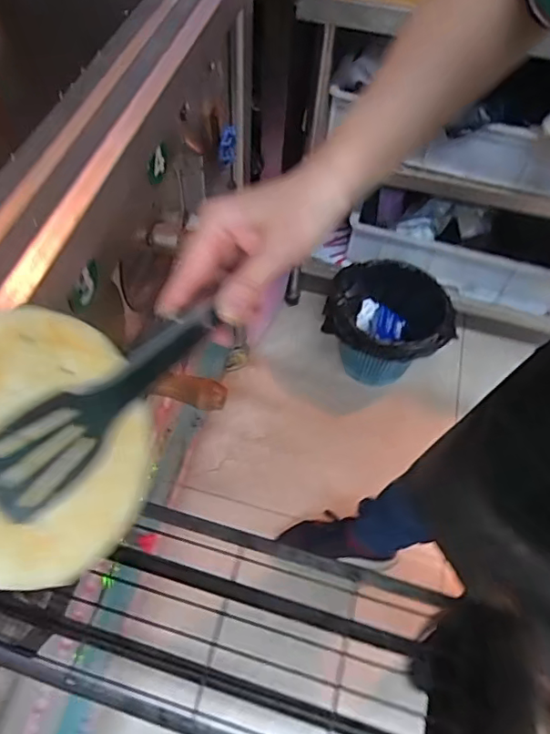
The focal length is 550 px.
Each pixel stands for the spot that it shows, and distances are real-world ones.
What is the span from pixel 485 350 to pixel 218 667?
3.792 ft

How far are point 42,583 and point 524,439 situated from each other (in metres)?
0.56

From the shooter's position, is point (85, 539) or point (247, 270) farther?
point (247, 270)

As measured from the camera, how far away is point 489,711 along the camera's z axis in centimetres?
45.5

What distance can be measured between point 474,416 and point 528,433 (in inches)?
3.71

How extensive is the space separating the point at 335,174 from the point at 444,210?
104.7cm

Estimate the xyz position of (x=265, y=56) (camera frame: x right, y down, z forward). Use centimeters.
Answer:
(-1.9, -57.5, 100.7)

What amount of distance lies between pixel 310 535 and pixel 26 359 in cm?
92.9

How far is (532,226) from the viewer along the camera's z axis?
4.485 ft

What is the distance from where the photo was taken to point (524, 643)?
18.61 inches

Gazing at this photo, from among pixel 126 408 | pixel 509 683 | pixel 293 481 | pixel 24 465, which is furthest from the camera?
pixel 293 481

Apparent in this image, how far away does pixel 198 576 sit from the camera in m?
0.56

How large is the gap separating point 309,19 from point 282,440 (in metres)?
0.87

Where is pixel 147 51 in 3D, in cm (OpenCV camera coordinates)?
(-12.2, -29.8, 50.7)

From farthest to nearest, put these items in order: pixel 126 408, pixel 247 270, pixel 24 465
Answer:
1. pixel 247 270
2. pixel 126 408
3. pixel 24 465

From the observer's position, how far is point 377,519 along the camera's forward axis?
1.06 m

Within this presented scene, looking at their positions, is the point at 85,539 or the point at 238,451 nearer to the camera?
the point at 85,539

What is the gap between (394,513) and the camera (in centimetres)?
104.8

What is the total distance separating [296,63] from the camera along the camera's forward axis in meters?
1.02

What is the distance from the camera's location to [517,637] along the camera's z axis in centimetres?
47.5

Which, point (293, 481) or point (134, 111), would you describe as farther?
point (293, 481)

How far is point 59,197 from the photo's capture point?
39.8 centimetres

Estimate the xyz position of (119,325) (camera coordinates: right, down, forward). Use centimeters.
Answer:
(-19.9, -5.3, 69.1)
